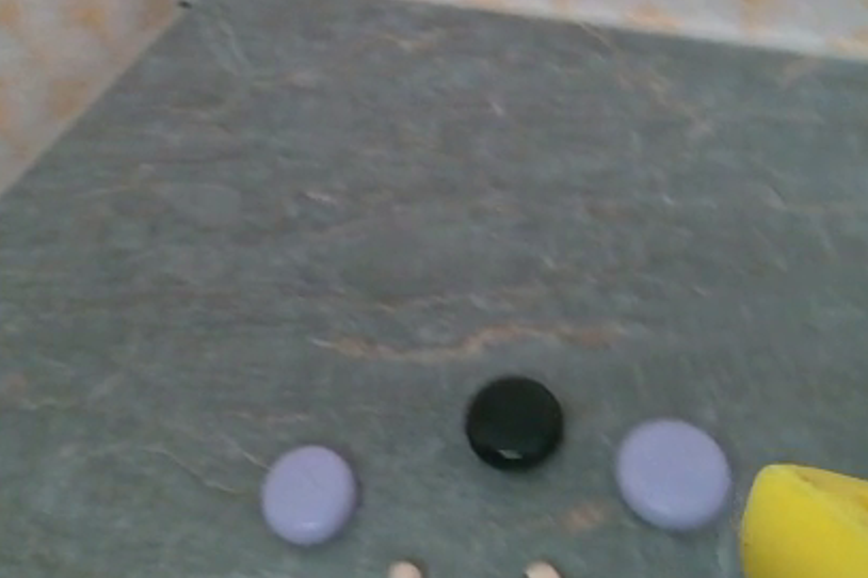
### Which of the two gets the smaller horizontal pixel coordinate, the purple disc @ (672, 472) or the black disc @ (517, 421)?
The black disc

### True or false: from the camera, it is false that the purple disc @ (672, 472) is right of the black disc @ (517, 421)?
False

